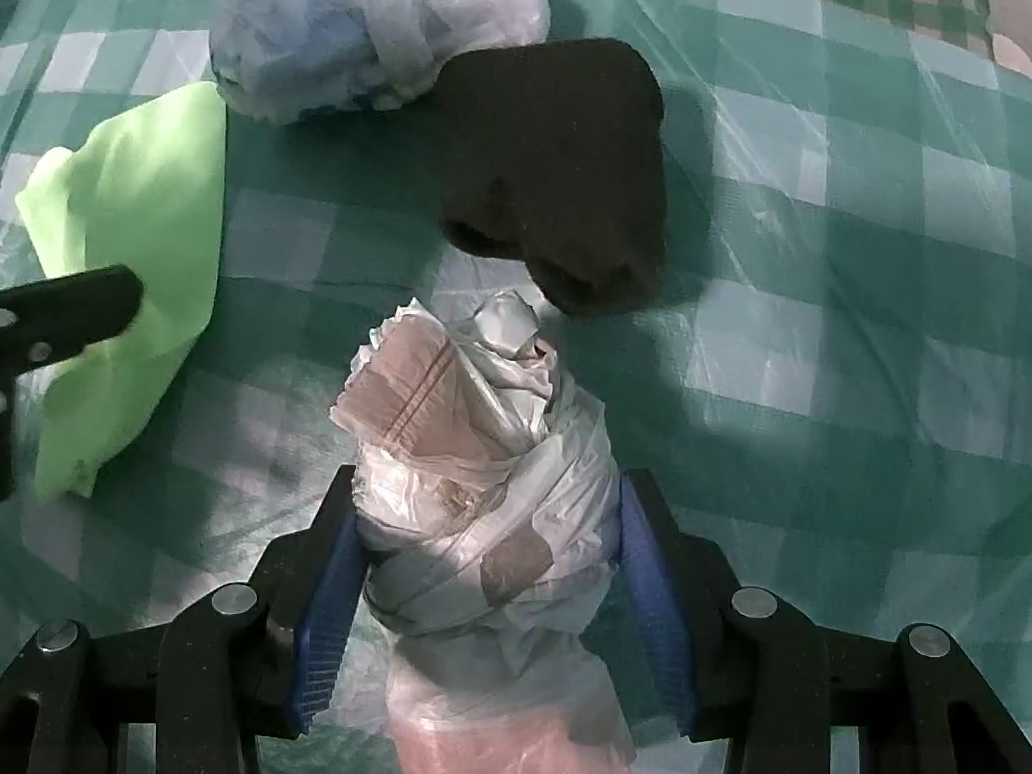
The light green cloth at x=138, y=198 sits toward which compass direction, east or west, if this photo was taken with the camera level and looking north?
West.
Tapping the light green cloth at x=138, y=198 on its left edge sends it which way, away from the centre or toward the centre of the image?
Toward the centre.
